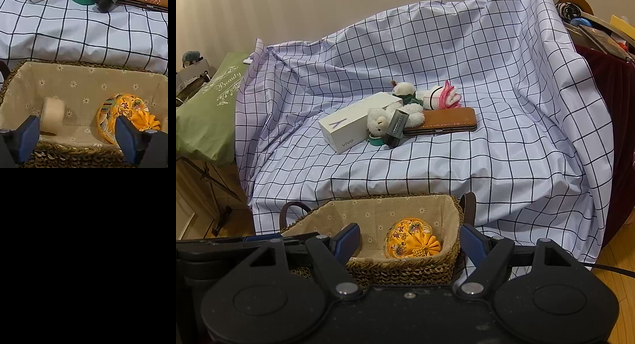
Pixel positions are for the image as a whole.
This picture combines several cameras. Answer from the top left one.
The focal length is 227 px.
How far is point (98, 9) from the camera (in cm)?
37.5
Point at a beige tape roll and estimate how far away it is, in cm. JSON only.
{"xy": [53, 114], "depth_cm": 29.0}
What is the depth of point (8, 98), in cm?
22.6
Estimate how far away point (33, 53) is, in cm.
31.5
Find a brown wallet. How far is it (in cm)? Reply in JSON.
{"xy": [152, 0], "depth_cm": 39.6}
